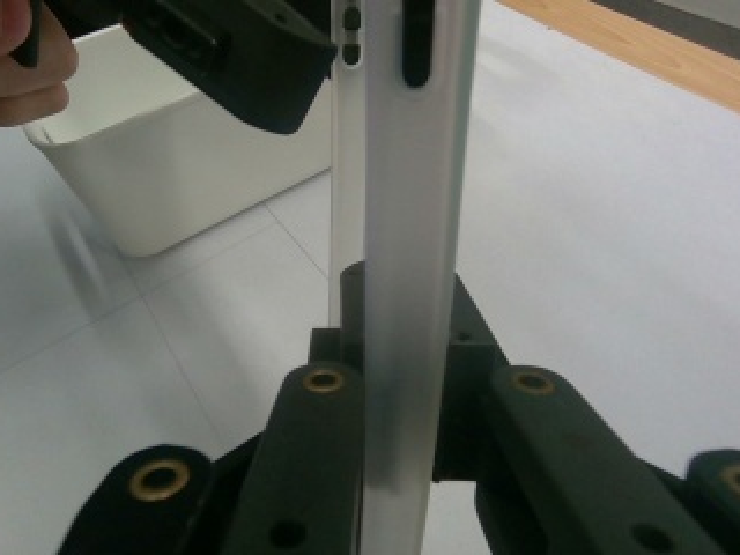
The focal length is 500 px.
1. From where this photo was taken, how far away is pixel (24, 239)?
Around 317 mm.
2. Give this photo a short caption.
Black gripper holding a pale slotted object
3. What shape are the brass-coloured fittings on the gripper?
They are round rings with a hole in the middle.
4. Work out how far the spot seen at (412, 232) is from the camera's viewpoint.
Looks like 66 mm.
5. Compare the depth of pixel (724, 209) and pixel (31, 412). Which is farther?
It's pixel (724, 209).
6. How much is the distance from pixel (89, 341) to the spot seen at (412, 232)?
approx 261 mm
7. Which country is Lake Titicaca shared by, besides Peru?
Bolivia
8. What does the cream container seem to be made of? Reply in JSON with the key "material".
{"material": "plastic"}
